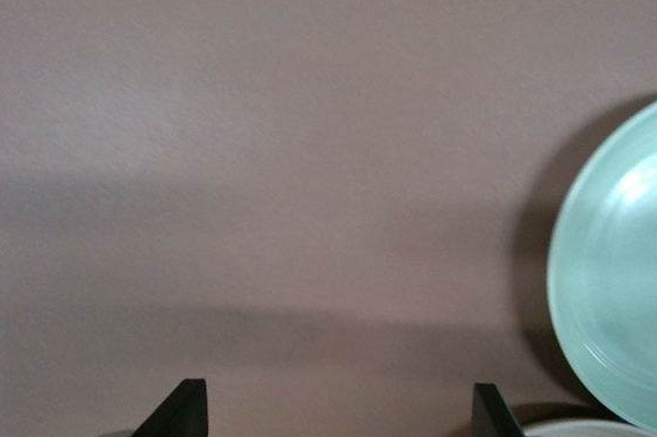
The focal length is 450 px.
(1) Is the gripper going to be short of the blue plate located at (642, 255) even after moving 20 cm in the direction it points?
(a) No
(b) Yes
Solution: (a)
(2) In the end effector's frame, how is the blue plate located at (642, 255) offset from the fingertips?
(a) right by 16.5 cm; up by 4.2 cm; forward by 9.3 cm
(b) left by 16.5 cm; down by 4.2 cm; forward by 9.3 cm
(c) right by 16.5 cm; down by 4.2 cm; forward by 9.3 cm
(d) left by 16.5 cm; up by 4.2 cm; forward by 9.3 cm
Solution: (a)
